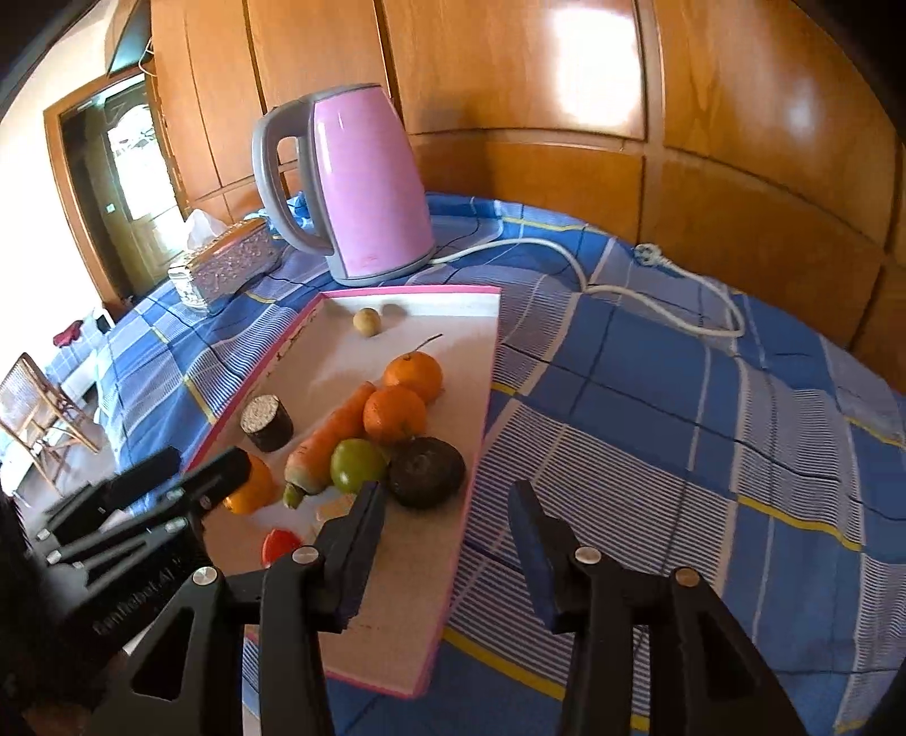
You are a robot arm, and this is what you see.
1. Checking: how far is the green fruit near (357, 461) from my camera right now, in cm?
17.7 cm
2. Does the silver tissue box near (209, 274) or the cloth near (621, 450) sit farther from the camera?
the silver tissue box
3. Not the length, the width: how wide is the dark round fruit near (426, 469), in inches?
1.6 in
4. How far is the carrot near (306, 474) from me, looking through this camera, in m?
0.180 m
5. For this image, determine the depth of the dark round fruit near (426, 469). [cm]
17.8 cm
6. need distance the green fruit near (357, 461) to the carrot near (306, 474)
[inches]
1.3 in
